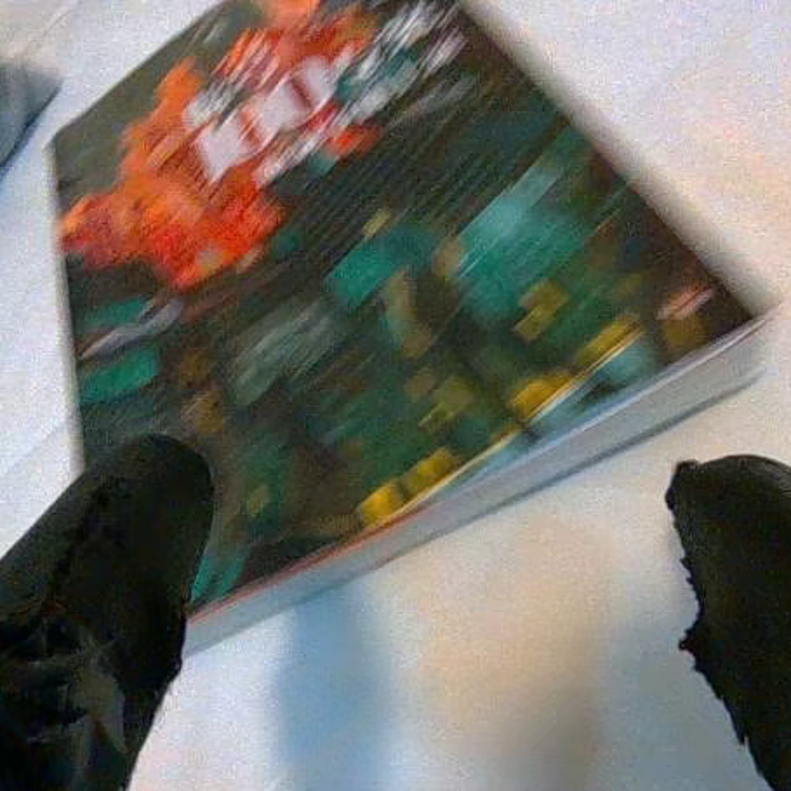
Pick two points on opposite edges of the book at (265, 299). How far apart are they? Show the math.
Real size ≈ 14.4 cm
Edges: (74, 391), (598, 140)
Size in the image = √((598 − 74)² + (391 − 140)²) = 581 px
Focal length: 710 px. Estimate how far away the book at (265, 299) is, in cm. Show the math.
Distance = focal length × real size ÷ size in the image = 710 × 14.4 ÷ 581 = 17.6 cm
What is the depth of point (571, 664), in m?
0.124
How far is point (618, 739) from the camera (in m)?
0.116
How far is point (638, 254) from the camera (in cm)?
13.9
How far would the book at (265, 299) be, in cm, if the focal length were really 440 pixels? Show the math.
Distance = focal length × real size ÷ size in the image = 440 × 14.4 ÷ 581 = 10.9 cm
